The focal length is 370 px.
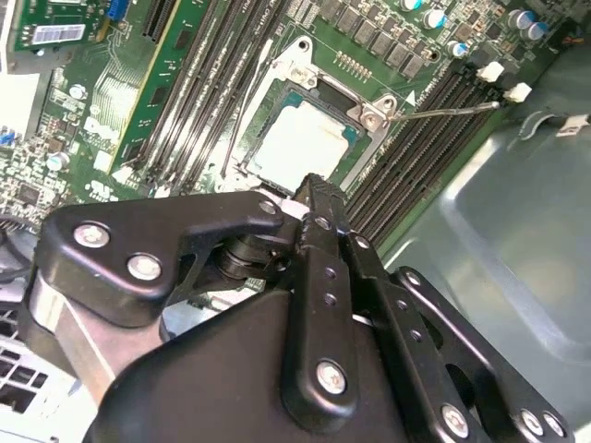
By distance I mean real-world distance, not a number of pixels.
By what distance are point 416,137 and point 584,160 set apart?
0.267 ft

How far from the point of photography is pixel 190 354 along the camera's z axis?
0.198 ft

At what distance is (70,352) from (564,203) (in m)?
0.184

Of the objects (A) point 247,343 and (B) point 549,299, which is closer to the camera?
(A) point 247,343

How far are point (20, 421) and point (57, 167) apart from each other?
152 mm

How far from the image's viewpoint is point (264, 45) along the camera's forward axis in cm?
18.7

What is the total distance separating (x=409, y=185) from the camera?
22.6cm

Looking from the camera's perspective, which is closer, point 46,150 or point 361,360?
point 361,360

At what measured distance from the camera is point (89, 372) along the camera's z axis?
62 millimetres

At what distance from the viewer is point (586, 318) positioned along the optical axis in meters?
0.127

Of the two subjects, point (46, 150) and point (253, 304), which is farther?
point (46, 150)

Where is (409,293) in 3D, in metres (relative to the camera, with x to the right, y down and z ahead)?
(0.035, 0.022, 0.112)

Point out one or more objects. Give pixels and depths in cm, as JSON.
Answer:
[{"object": "locking lever", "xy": [442, 113], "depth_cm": 20.6}]

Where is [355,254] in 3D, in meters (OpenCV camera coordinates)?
(0.020, 0.011, 0.120)

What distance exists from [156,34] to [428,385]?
0.613 ft

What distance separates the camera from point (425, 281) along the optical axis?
121mm

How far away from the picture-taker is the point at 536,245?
0.520 feet

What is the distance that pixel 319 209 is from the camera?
5.40 inches
